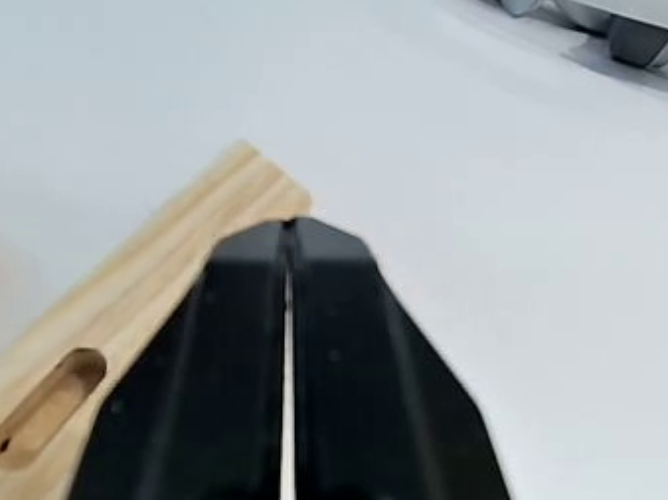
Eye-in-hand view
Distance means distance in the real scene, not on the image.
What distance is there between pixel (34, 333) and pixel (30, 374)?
Roughly 1.1 centimetres.
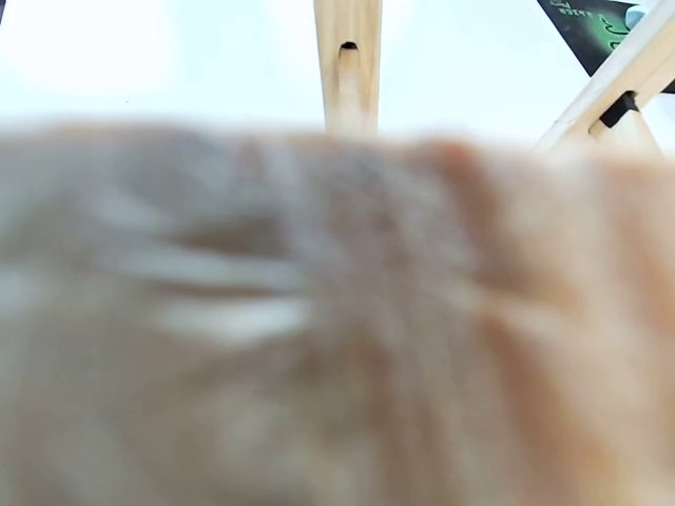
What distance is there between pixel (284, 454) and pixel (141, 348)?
Roughly 5.1 centimetres.
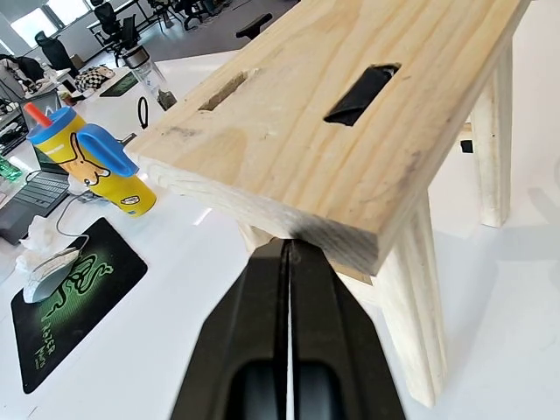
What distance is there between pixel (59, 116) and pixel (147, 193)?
Roughly 18.4 centimetres.
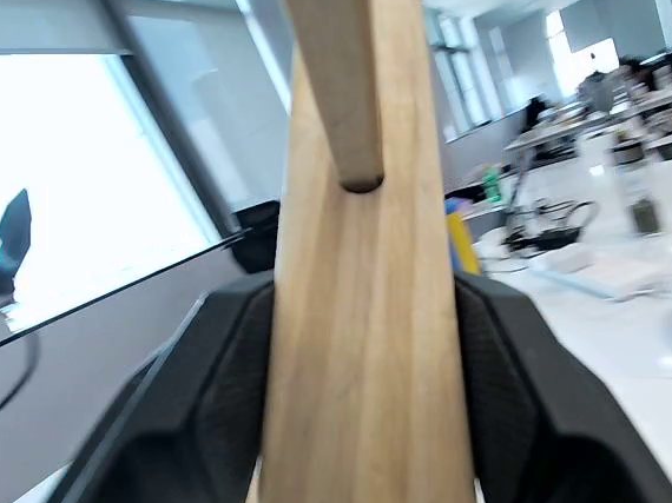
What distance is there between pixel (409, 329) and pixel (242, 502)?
Roughly 4.6 centimetres.
